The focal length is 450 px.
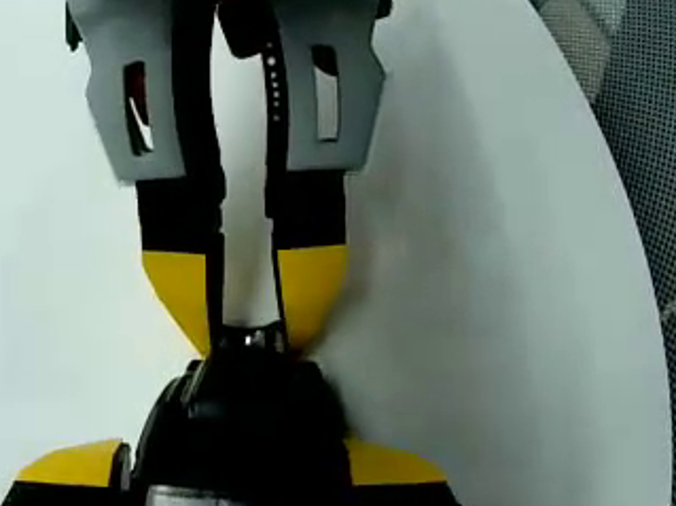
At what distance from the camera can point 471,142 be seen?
0.706ft

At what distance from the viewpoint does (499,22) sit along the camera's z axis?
25.9 centimetres

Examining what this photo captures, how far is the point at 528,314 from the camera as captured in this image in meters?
0.184

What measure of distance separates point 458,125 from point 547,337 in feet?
0.365

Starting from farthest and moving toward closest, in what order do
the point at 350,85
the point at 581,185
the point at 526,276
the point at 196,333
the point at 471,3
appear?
the point at 471,3 > the point at 581,185 > the point at 526,276 > the point at 196,333 > the point at 350,85

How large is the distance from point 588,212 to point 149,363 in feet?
0.717

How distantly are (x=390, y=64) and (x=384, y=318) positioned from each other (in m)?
0.140

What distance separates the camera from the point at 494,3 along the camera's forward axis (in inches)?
10.54

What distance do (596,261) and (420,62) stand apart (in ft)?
0.464

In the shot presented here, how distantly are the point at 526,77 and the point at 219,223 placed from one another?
0.207 m

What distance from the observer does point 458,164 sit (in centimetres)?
20.9

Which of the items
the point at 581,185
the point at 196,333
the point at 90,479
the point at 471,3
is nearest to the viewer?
the point at 90,479

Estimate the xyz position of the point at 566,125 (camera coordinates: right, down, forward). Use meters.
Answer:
(0.135, -0.070, 0.228)

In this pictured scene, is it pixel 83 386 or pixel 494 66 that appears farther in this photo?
pixel 494 66

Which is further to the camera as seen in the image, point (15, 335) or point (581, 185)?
point (581, 185)

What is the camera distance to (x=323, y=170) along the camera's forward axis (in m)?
0.127

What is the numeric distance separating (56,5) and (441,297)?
0.323 meters

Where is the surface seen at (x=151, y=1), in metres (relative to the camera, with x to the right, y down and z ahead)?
(-0.047, -0.068, 0.098)

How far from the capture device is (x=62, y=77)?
0.704ft

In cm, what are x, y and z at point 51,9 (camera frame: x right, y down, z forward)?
(-20.0, -18.2, 24.3)

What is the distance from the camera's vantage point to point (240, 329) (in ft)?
0.541

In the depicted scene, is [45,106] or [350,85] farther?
[45,106]

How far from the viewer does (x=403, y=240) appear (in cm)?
19.2
